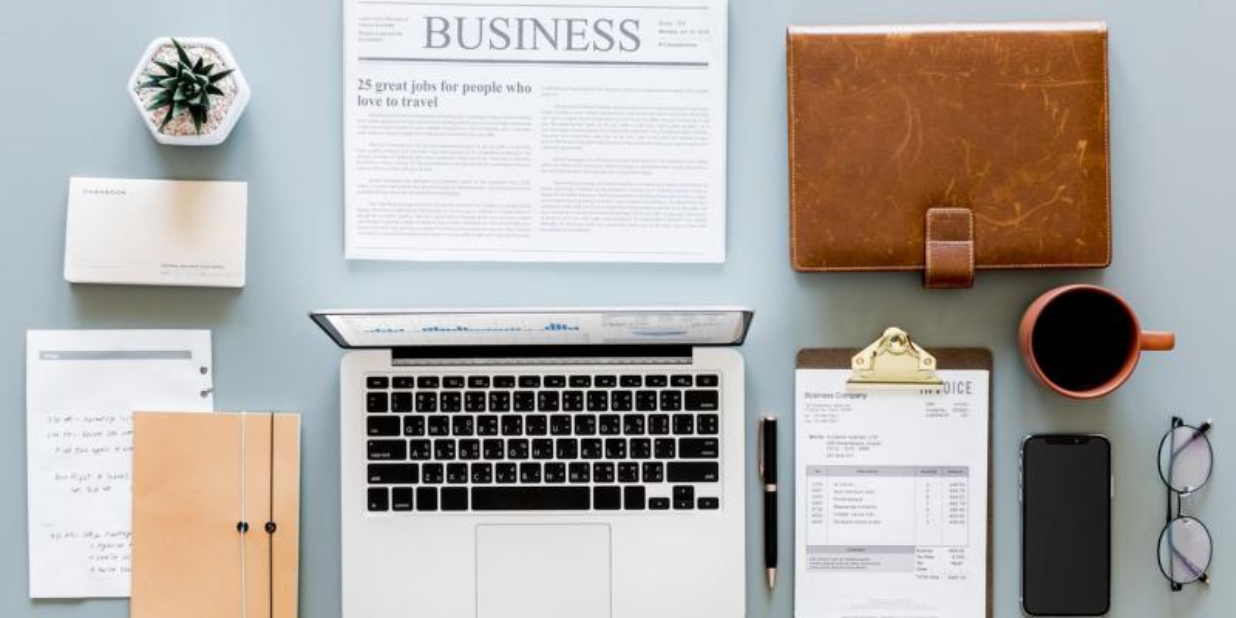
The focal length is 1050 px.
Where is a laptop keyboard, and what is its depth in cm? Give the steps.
Location: (544, 441)
Endpoints: (365, 447), (720, 441)
Span in pixels = sqrt((720 - 365)**2 + (447 - 441)**2) = 355 px
Real span ~ 27.3 cm
Distance = focal length * real span / span in pixels = 1050 * 27.3 / 355 = 80.7 cm
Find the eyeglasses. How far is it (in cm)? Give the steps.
Location: (1181, 484)
Endpoints: (1182, 587), (1184, 422)
Span in pixels = sqrt((1184 - 1182)**2 + (587 - 422)**2) = 165 px
Real span ~ 13.1 cm
Distance = focal length * real span / span in pixels = 1050 * 13.1 / 165 = 83.4 cm
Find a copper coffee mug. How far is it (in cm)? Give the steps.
Location: (1085, 340)
Endpoints: (1017, 336), (1174, 346)
Span in pixels = sqrt((1174 - 1017)**2 + (346 - 336)**2) = 157 px
Real span ~ 12.0 cm
Distance = focal length * real span / span in pixels = 1050 * 12.0 / 157 = 80.3 cm
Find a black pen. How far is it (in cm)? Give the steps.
Location: (770, 495)
Endpoints: (767, 414), (771, 589)
Span in pixels = sqrt((771 - 767)**2 + (589 - 414)**2) = 175 px
Real span ~ 13.6 cm
Distance = focal length * real span / span in pixels = 1050 * 13.6 / 175 = 81.6 cm
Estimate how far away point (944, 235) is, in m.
0.803
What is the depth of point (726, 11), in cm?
83.0
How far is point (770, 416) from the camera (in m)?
0.832
